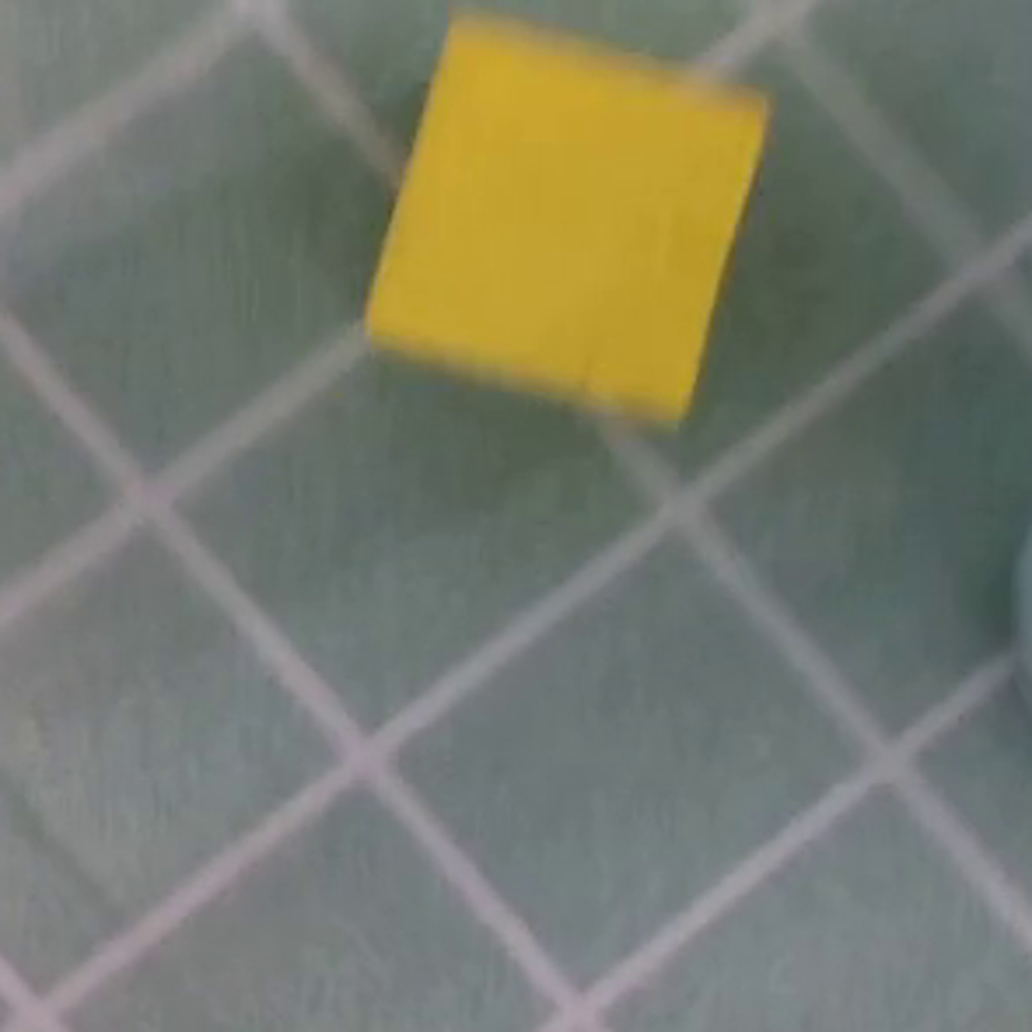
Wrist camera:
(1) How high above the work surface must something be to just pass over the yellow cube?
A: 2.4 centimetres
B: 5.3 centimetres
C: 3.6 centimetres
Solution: C
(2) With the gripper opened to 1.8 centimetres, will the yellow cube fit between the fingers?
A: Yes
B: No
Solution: B
